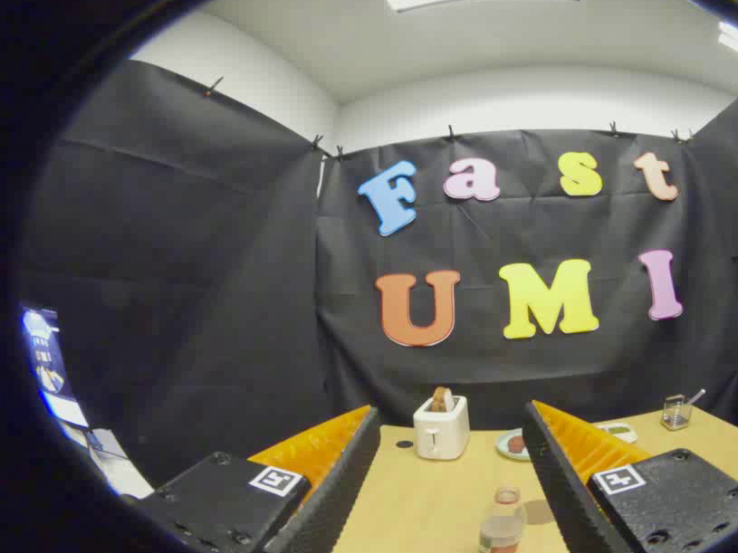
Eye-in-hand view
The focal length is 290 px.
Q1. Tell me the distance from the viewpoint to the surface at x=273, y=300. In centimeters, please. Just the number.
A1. 102.0

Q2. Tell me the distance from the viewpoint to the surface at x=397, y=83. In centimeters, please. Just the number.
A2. 193.7

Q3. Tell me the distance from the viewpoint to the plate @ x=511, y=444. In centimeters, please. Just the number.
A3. 63.3

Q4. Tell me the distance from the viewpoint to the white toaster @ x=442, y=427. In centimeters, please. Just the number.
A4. 63.1

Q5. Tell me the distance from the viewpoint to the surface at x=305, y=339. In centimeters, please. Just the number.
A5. 107.9

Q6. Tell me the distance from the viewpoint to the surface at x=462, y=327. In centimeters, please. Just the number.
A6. 97.0

